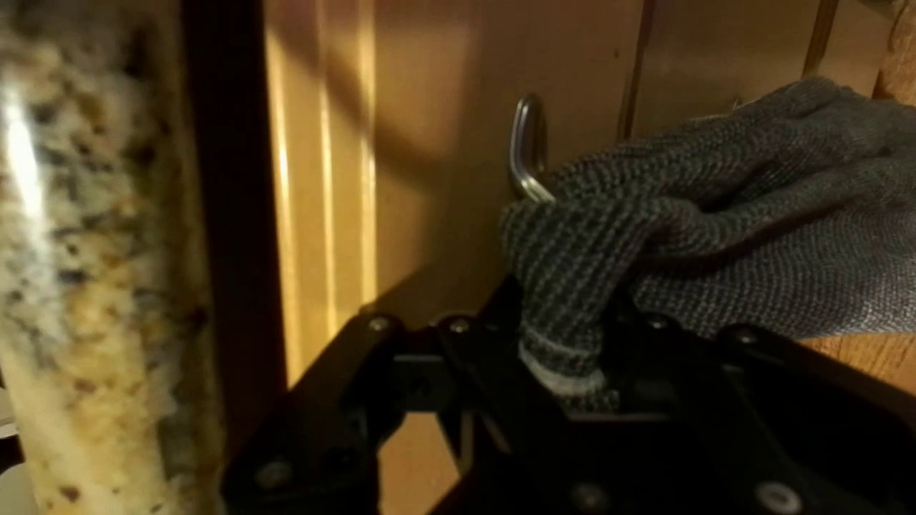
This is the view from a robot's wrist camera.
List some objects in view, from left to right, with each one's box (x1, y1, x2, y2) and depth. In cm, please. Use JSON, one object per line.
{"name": "wooden cabinet", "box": [265, 0, 892, 515], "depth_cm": 13.5}
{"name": "metal hook", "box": [509, 94, 555, 202], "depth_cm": 17.0}

